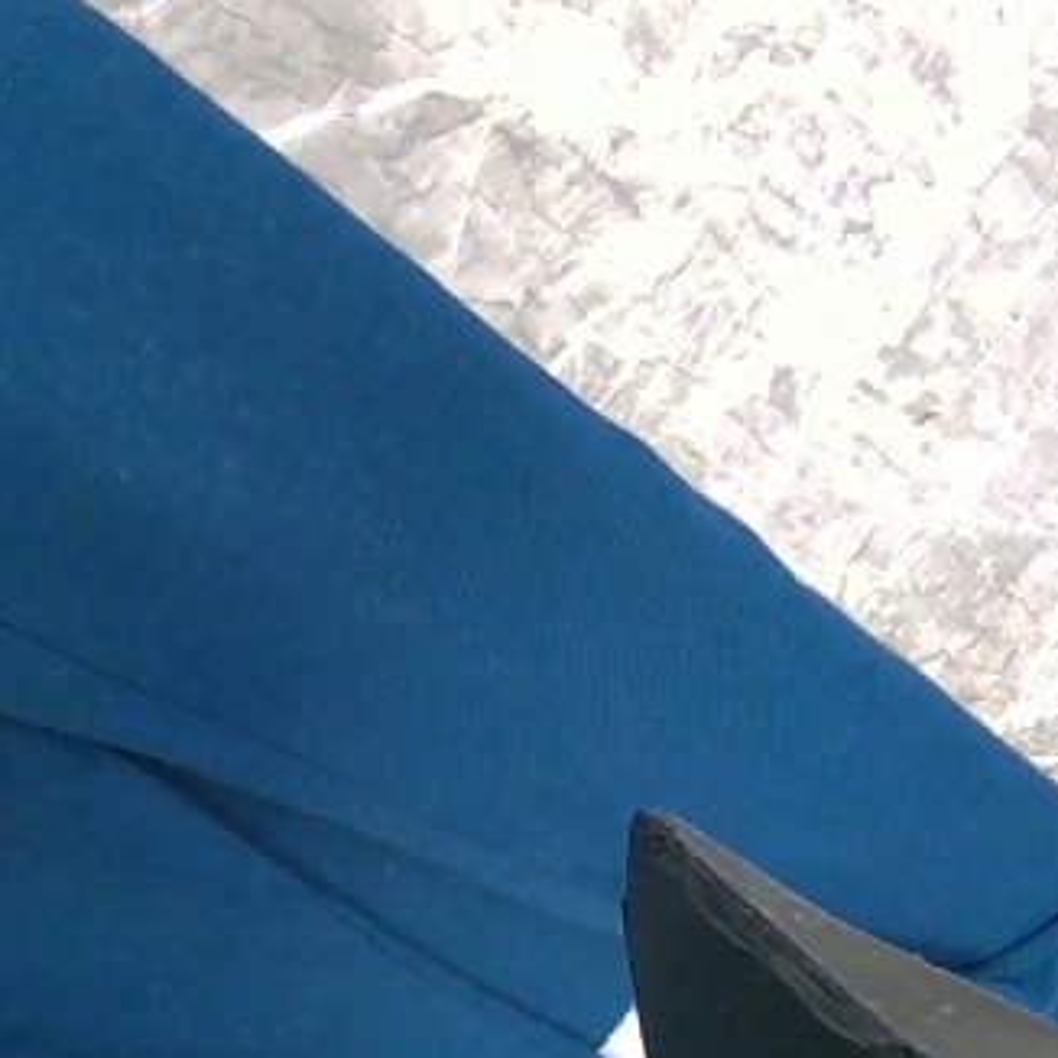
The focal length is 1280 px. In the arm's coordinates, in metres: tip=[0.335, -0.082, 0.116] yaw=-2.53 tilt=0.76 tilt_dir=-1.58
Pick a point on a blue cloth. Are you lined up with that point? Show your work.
Blue cloth: at (47, 465)
Going straight down, the gripper lands at: (55, 642)
Gap right in the picture ≈ 0.000 m
Gap up in the picture ≈ 0.033 m
Picture right, in the arm's axes = (cos(yaw), sin(yaw)) = (cos(-2.53), sin(-2.53)) = (-0.819, -0.574)
Picture up, in the arm's axes = (-sin(yaw), cos(yaw)) = (0.574, -0.819)
Move = gap right · picture right + gap up · picture up = 0.000 · (-0.819, -0.574) + 0.033 · (0.574, -0.819) = (0.019, -0.027) m
Target = tip + move = (0.335, -0.082) + (0.019, -0.027) = (0.354, -0.109) m
Length of the move = √(0.019² + (-0.027)²) = 0.033 m
Lined up (within 0.02 m)? 0.033 ≥ 0.02, so no
